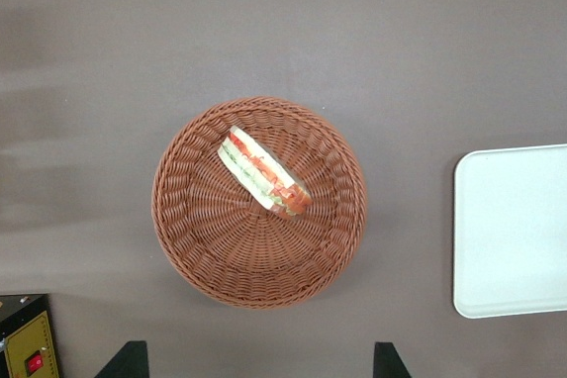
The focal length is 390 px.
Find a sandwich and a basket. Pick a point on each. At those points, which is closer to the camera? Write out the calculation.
Sandwich: pixel (263, 171), depth ≈ 46.1 cm
Basket: pixel (222, 249), depth ≈ 57.8 cm
Depths: 46.1 < 57.8
Closer to the camera: sandwich
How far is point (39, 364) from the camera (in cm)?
56.3
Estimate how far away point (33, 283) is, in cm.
59.5
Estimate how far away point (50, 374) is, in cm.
58.9
